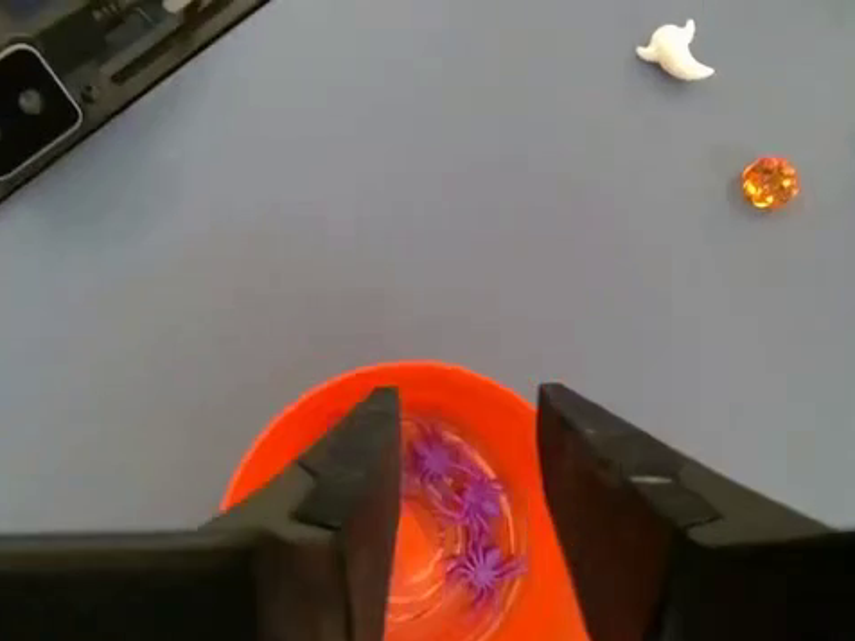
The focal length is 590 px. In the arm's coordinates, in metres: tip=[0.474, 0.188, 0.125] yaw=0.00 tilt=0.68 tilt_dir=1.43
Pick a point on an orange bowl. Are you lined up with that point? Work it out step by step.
Orange bowl: pixel (451, 395)
Going straight down, the gripper lands at: (402, 469)
Gap right in the picture ≈ 0.014 m
Gap up in the picture ≈ 0.022 m
Picture right, in the arm's axes = (cos(yaw), sin(yaw)) = (cos(0.00), sin(0.00)) = (1.000, 0.000)
Picture up, in the arm's axes = (-sin(yaw), cos(yaw)) = (0.000, 1.000)
Move = gap right × picture right + gap up × picture up = 0.014 × (1.000, 0.000) + 0.022 × (0.000, 1.000) = (0.014, 0.022) m
New position = tip + move = (0.474, 0.188) + (0.014, 0.022) = (0.488, 0.210) m
Length of the move = √(0.014² + 0.022²) = 0.026 m
Lined up (within 0.02 m)? 0.026 ≥ 0.02, so no
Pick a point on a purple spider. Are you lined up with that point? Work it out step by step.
Purple spider: pixel (478, 566)
Going straight down, the gripper lands at: (402, 469)
Gap right in the picture ≈ 0.028 m
Gap up in the picture ≈ -0.034 m
Picture right, in the arm's axes = (cos(yaw), sin(yaw)) = (cos(0.00), sin(0.00)) = (1.000, 0.000)
Picture up, in the arm's axes = (-sin(yaw), cos(yaw)) = (0.000, 1.000)
Move = gap right × picture right + gap up × picture up = 0.028 × (1.000, 0.000) + (-0.034) × (0.000, 1.000) = (0.028, -0.034) m
New position = tip + move = (0.474, 0.188) + (0.028, -0.034) = (0.502, 0.154) m
Length of the move = √(0.028² + (-0.034)²) = 0.044 m
Lined up (within 0.02 m)? 0.044 ≥ 0.02, so no
